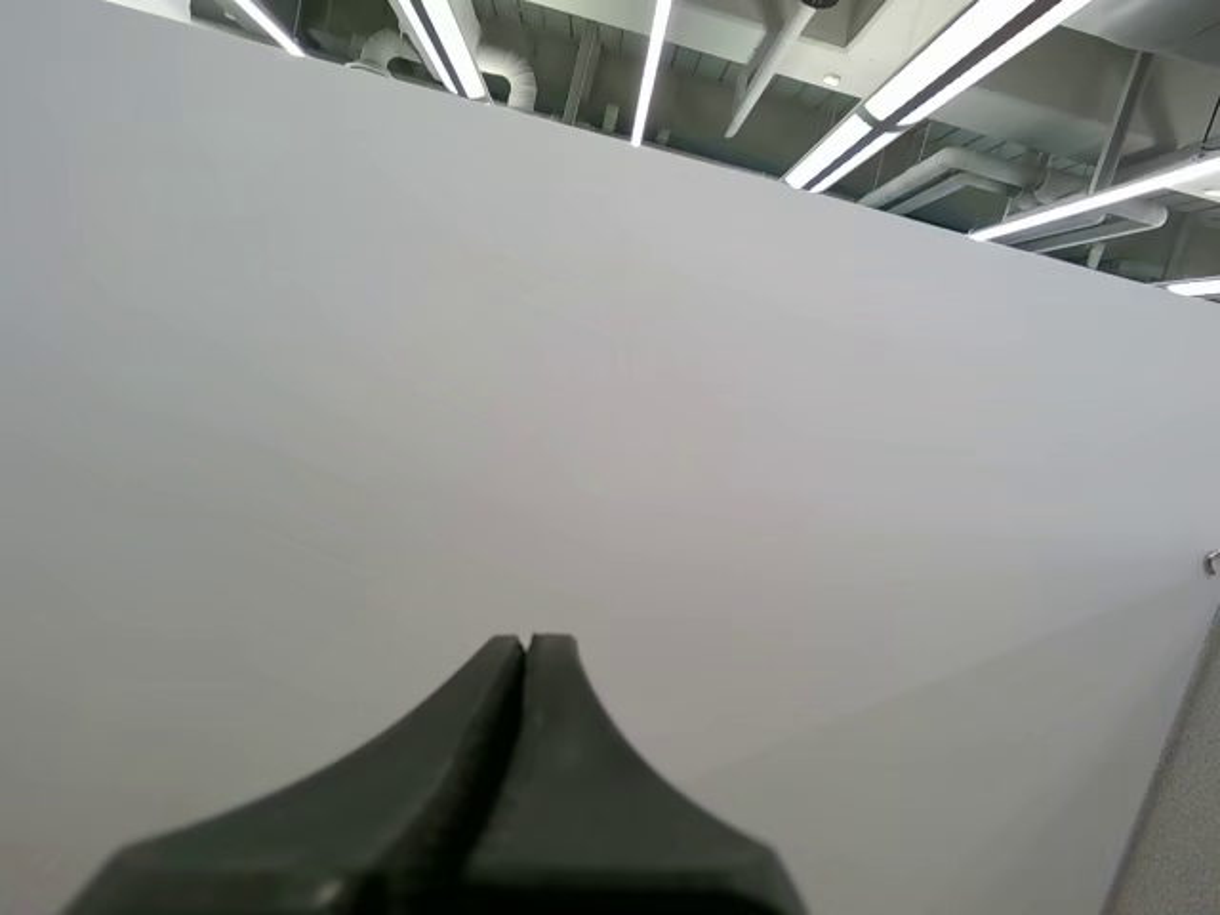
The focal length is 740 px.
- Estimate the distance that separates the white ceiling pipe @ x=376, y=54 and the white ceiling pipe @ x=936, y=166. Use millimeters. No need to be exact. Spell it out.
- Three thousand two hundred thirty-three millimetres
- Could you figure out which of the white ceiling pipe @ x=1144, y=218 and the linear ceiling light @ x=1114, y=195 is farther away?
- The white ceiling pipe
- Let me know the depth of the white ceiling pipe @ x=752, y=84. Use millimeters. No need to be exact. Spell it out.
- Four thousand ninety-seven millimetres
